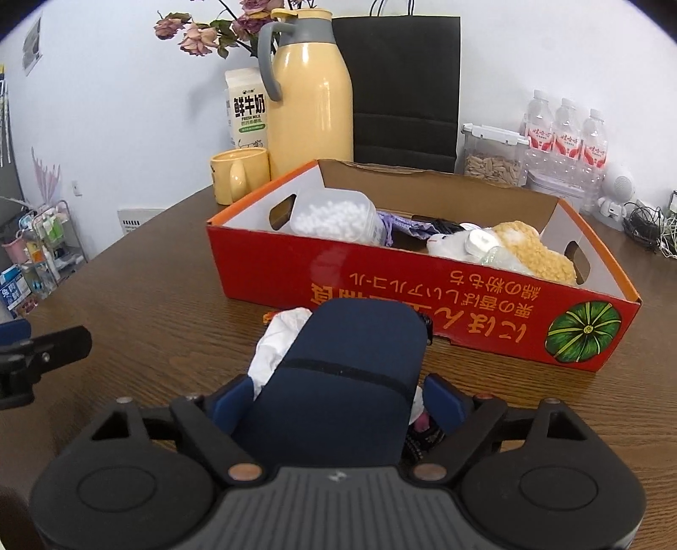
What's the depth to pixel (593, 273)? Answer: ~20.9 cm
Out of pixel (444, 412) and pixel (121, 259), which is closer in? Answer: pixel (444, 412)
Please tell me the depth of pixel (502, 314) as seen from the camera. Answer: ~18.6 cm
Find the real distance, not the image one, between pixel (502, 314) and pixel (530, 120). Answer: ~50.1 cm
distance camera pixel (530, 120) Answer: ~43.5 cm
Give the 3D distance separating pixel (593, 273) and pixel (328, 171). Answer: ~33.7 cm
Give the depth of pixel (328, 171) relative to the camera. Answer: ~39.3 cm
